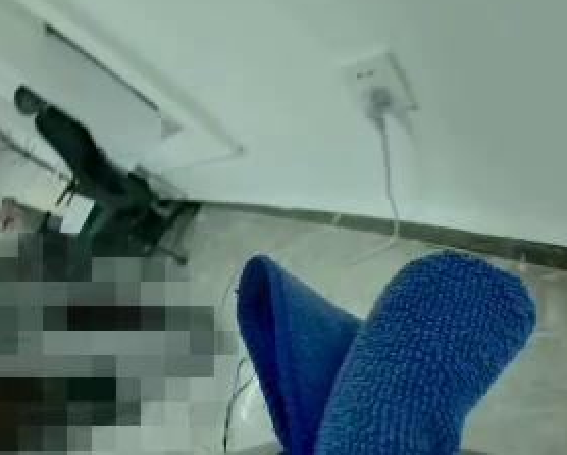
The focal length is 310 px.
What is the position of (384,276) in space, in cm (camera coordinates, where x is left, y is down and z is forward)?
(-24.4, 11.6, 71.7)

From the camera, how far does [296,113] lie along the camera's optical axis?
1.917 ft

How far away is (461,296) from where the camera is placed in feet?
0.215

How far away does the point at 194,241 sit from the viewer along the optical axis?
169.0 centimetres

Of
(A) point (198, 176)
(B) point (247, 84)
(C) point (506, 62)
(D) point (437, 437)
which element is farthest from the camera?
(A) point (198, 176)

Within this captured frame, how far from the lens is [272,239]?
115.2cm

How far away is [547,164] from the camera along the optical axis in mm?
314

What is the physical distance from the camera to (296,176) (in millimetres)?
801

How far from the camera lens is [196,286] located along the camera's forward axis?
1423 millimetres

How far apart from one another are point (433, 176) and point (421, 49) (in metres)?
0.230

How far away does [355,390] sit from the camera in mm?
60

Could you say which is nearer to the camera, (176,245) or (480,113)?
(480,113)

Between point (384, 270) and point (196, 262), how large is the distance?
1.065m

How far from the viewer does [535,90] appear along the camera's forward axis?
0.261 meters

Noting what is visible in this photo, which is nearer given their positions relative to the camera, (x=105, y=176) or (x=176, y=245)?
(x=105, y=176)

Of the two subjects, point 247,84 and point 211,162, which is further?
point 211,162

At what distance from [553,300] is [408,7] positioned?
52.4cm

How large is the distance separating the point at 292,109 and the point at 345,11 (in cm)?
24.5

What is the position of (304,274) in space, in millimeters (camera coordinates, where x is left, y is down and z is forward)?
(-62, 141, 930)

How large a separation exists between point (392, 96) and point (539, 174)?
23.2cm

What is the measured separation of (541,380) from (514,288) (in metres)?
0.525

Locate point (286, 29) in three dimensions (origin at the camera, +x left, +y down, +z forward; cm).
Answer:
(0.6, -28.3, 42.5)

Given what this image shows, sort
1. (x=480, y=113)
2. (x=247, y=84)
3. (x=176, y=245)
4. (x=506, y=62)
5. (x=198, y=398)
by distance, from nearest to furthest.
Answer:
(x=506, y=62)
(x=480, y=113)
(x=247, y=84)
(x=198, y=398)
(x=176, y=245)
